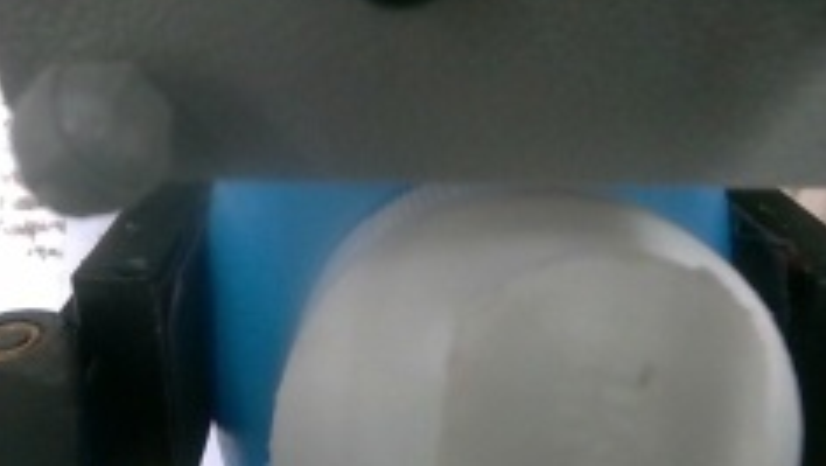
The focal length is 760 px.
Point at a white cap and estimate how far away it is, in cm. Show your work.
Pixel: (537, 408)
Endpoints: (285, 378), (792, 378)
Size in pixels = 792 − 285 = 507 px
Physical size ≈ 3.9 cm
Distance from the camera = focal length × physical size / size in pixels = 760 × 3.9 / 507 = 5.8 cm
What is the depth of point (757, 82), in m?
0.049
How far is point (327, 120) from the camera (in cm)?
5.0
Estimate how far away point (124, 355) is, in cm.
7.3
